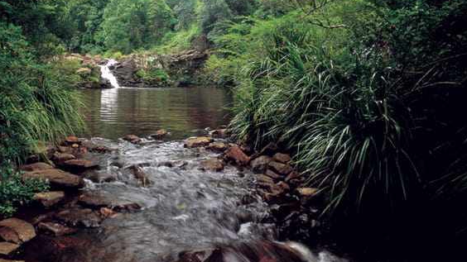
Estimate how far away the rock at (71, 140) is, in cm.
636.7
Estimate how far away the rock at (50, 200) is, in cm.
347.7
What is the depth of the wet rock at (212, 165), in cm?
516.2
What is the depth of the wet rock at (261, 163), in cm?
518.4
